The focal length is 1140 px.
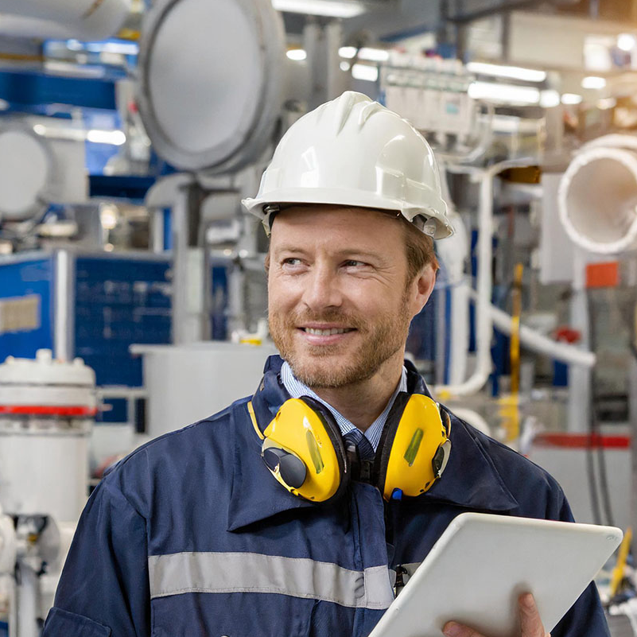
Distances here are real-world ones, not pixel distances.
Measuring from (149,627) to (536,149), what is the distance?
14.9 feet

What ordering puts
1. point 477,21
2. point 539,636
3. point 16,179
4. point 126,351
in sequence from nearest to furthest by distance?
point 539,636
point 16,179
point 126,351
point 477,21

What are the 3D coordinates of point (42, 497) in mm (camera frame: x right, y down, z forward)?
(-958, 621, 3943)

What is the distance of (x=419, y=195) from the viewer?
1595mm

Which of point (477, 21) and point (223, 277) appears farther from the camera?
point (477, 21)

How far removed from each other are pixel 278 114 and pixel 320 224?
2.54 m

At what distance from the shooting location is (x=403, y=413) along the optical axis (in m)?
1.50

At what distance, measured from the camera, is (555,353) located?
610 cm

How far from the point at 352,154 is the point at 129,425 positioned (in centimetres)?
469

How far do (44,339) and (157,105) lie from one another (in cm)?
301

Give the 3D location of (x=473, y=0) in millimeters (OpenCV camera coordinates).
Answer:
(1243, -2549, 9237)

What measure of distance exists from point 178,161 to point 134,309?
3237 millimetres

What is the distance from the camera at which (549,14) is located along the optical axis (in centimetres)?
920

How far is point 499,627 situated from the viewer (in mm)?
1197

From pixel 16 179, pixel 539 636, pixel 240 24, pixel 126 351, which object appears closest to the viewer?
pixel 539 636

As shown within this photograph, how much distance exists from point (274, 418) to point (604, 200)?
2.81 m

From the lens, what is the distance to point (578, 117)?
4.38 metres

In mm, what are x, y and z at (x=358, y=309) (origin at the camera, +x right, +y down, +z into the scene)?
(52, -11, 1493)

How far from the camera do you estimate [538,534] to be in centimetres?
114

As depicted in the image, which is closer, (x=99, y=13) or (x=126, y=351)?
(x=99, y=13)

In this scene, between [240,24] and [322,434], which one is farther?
[240,24]

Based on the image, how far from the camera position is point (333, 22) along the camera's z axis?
4.53 m

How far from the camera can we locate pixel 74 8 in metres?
4.14
